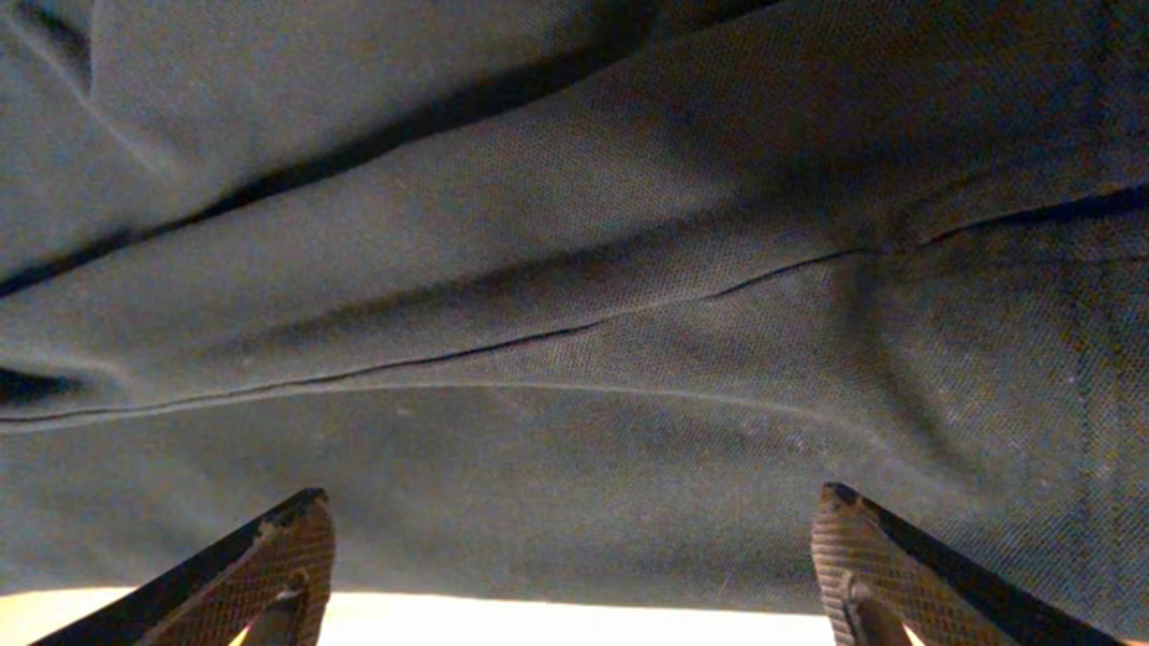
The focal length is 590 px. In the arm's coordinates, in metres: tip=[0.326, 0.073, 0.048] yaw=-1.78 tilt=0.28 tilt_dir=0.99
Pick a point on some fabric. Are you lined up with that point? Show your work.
Fabric: pixel (564, 271)
Going straight down, the gripper lands at: (631, 383)
Offset right in the picture ≈ -0.017 m
Offset up in the picture ≈ 0.029 m
Picture right, in the arm's axes = (cos(yaw), sin(yaw)) = (cos(-1.78), sin(-1.78)) = (-0.208, -0.978)
Picture up, in the arm's axes = (-sin(yaw), cos(yaw)) = (0.978, -0.208)
Move = offset right · picture right + offset up · picture up = -0.017 · (-0.208, -0.978) + 0.029 · (0.978, -0.208) = (0.032, 0.011) m
Goal = tip + move = (0.326, 0.073) + (0.032, 0.011) = (0.358, 0.084) m
Distance to move = √(0.032² + 0.011²) = 0.034 m
Lined up (within 0.02 m)? 0.034 ≥ 0.02, so no
